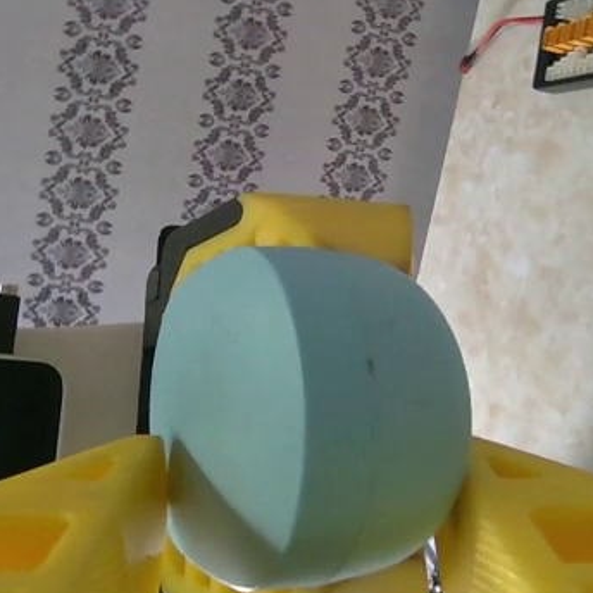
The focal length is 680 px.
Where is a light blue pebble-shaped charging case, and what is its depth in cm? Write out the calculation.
Pixel: (309, 387)
Endpoints: (310, 249), (310, 585)
Size in pixels = 585 - 249 = 336 px
Actual size ≈ 4.0 cm
Depth = focal length · actual size / size in pixels = 680 · 4.0 / 336 = 8.1 cm
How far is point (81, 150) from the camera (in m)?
0.64
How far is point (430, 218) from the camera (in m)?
0.74
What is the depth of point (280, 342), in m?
0.08
